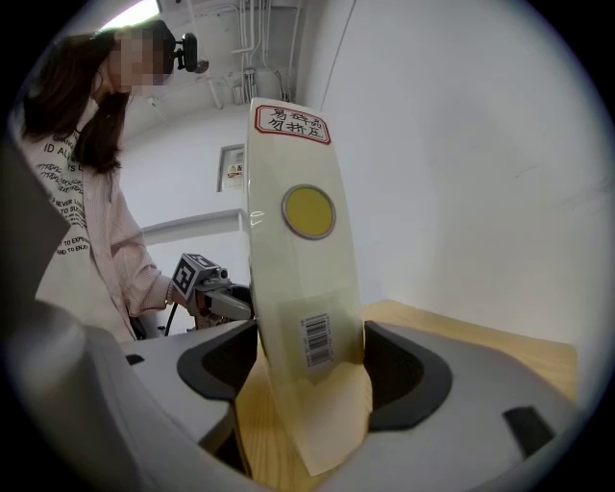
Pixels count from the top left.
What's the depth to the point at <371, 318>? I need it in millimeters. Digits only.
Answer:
394
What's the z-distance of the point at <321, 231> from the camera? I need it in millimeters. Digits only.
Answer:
96
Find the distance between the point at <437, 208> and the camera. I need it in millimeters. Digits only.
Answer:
296
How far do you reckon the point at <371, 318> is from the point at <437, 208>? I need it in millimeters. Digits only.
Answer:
363
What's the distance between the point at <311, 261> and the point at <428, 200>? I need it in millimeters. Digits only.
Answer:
419
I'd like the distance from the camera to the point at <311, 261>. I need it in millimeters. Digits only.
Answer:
92
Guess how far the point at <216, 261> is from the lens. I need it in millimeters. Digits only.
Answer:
1144
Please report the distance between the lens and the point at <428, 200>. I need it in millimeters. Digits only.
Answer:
321
